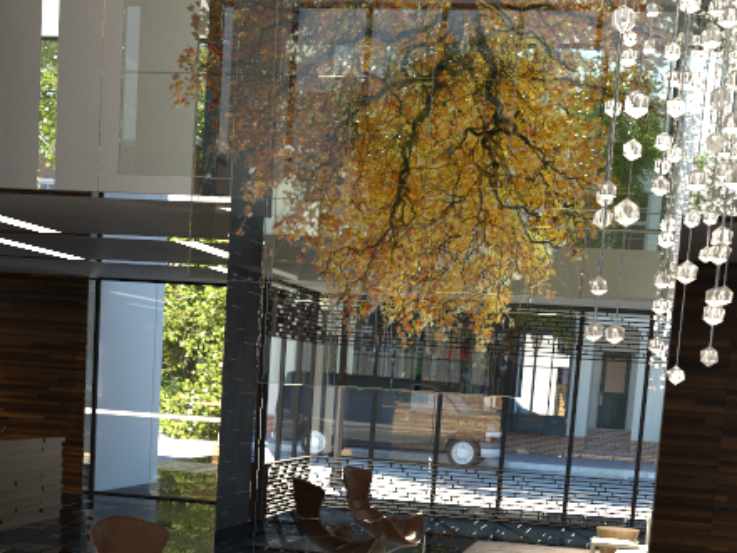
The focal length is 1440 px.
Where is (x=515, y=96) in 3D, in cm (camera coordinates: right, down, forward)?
(79, -93, 834)

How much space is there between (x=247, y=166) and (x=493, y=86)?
1.44 m

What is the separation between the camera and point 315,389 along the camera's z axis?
937 cm

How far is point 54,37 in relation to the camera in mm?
9899

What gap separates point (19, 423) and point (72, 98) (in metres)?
10.1

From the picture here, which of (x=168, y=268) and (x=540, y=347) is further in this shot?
(x=168, y=268)

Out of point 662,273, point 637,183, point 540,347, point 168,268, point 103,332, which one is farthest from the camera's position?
point 103,332

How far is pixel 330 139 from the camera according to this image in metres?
8.53

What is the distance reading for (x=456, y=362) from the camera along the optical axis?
8283mm

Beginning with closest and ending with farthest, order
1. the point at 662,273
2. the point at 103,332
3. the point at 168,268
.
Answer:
the point at 662,273
the point at 168,268
the point at 103,332

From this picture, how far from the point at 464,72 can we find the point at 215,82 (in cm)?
142

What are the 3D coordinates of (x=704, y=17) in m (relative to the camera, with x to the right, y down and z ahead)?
(1.95, -1.44, 9.10)

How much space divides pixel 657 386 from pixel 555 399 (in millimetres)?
620

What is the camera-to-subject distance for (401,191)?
842cm

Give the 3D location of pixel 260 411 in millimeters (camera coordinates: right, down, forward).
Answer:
(-700, 860, 9435)

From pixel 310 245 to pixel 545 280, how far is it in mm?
1345

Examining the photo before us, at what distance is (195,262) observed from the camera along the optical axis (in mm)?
8629

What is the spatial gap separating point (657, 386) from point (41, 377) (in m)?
11.8

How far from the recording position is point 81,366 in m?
19.0

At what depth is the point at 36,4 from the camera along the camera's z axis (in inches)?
391

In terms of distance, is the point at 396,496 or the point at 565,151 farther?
the point at 396,496

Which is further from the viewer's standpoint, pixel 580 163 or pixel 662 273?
pixel 580 163

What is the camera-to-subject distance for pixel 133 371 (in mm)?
19214
